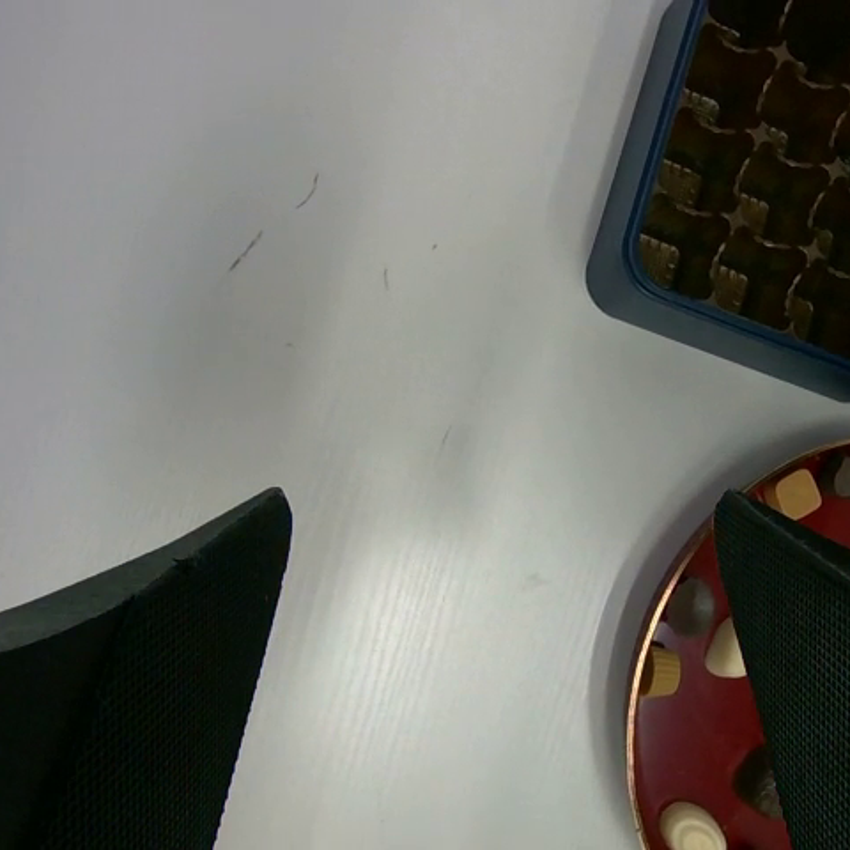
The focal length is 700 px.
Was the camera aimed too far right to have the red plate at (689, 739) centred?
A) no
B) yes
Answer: A) no
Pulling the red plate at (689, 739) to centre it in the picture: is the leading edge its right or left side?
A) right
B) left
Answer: B) left
